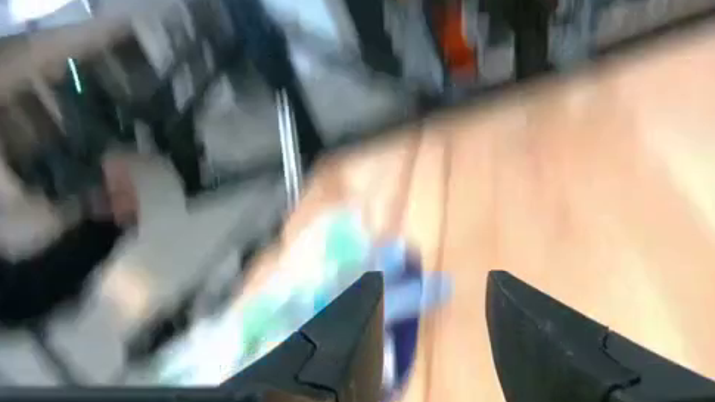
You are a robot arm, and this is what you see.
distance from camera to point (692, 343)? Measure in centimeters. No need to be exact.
~23 cm
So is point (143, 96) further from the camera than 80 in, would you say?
no
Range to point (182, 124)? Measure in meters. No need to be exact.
~0.83 m
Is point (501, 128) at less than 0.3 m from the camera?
no
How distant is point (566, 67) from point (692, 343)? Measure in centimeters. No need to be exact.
~49 cm
